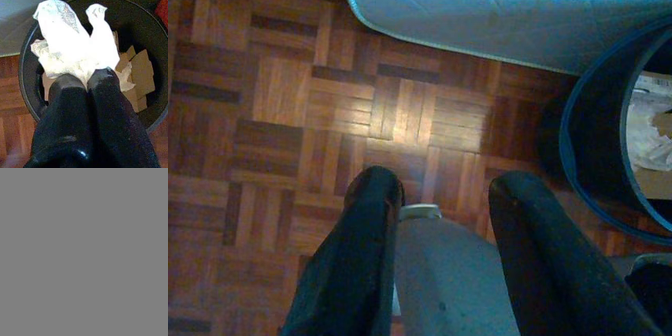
Query: need distance the crumpled white paper at (x=72, y=37) to the round black bin at (x=165, y=53)
Result: About 322 millimeters
Query: Would you say the crumpled white paper at (x=72, y=37) sits under 200 millimeters away from the camera? (Y/N)
Result: Y
Query: What's the camera depth reading for point (x=17, y=18)?
Result: About 446 millimeters
Query: Which of point (x=25, y=79) or point (x=101, y=74) is the shorter distance from the camera?
Result: Point (x=101, y=74)
Query: From where this photo was taken, how far away is the round black bin at (x=165, y=53)?
Result: About 379 millimeters
Query: How far off is point (x=65, y=62) from whoever took this picture?
Result: About 94 millimeters
Query: Ranking point (x=18, y=124) and point (x=70, y=75) by distance from the camera, which comes out farther?
Result: Point (x=18, y=124)
